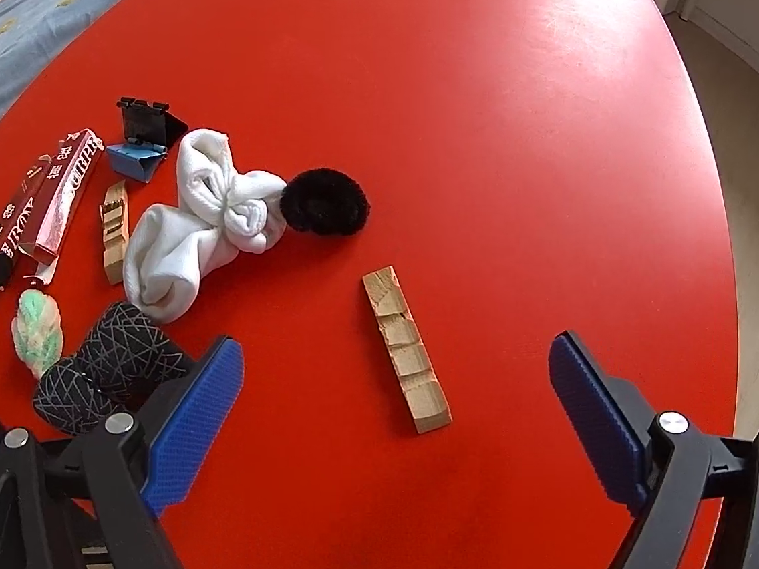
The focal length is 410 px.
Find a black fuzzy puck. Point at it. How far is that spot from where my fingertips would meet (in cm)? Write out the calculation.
Where the fingertips would meet: pixel (396, 341), depth ≈ 12.9 cm
Black fuzzy puck: pixel (321, 201), depth ≈ 14.8 cm
Ahead = object depth - fingertip depth = 14.8 - 12.9 = 1.9 cm
Right of the fingertips ≈ -2.7 cm
Down from the fingertips ≈ -4.6 cm
Straight-line distance = √(ahead² + right² + down²) = √(1.9² + (-2.7)² + (-4.6)²) = 5.7 cm
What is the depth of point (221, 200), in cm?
13.0
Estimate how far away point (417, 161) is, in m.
0.18
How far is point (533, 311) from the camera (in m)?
0.14
